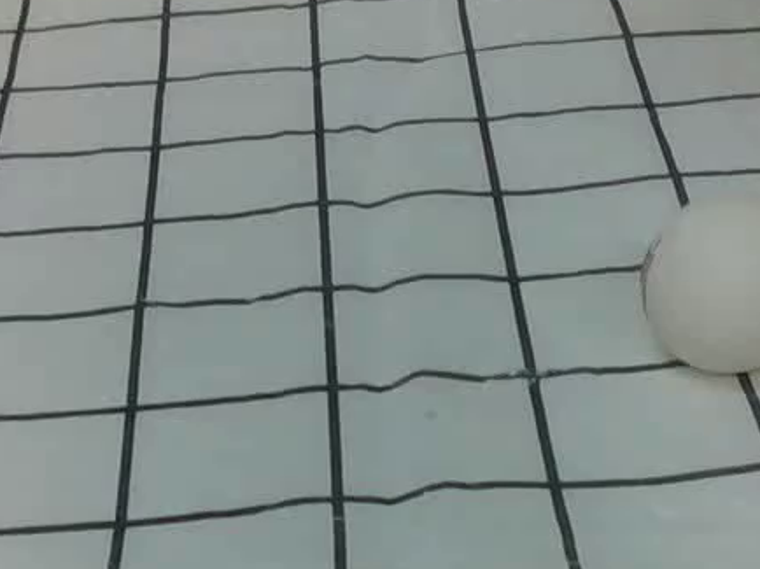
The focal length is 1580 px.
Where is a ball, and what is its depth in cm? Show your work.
Location: (731, 270)
Opposite edges: (731, 198), (731, 372)
Apparent size = 372 − 198 = 174 px
Real size ≈ 3.8 cm
Distance from the camera = focal length × real size ÷ apparent size = 1580 × 3.8 ÷ 174 = 34.5 cm
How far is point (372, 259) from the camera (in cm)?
40.4
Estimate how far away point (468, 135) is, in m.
0.444
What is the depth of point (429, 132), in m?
0.447
